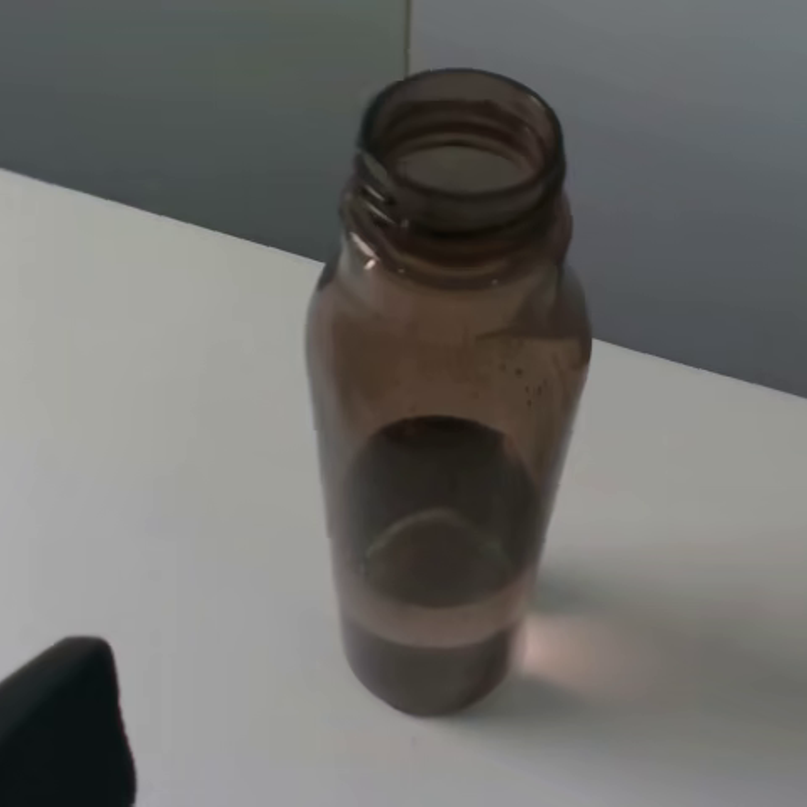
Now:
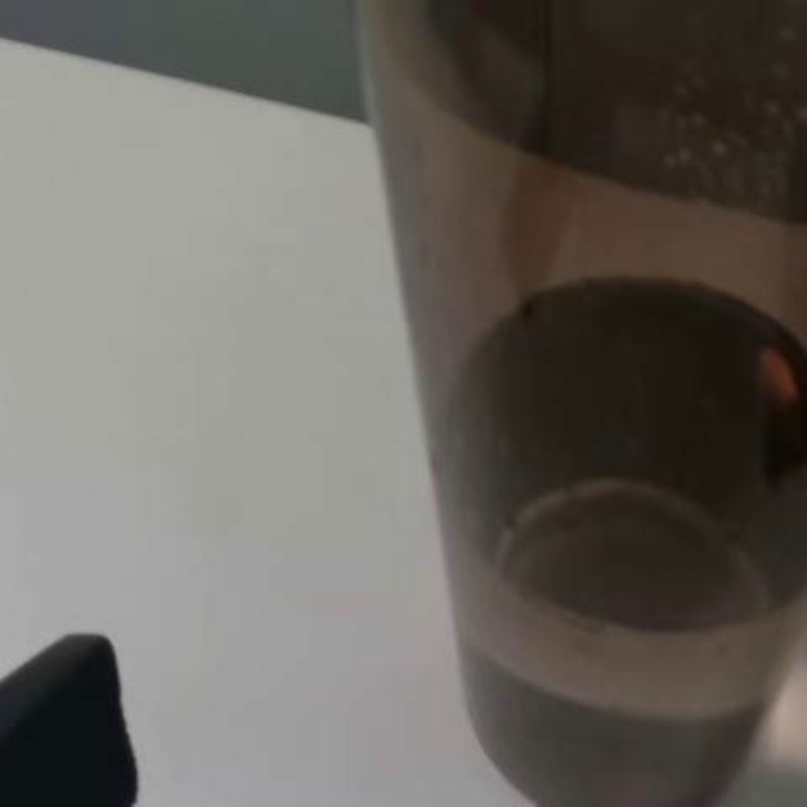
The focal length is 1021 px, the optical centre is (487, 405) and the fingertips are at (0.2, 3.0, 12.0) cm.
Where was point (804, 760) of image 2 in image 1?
[541, 672]
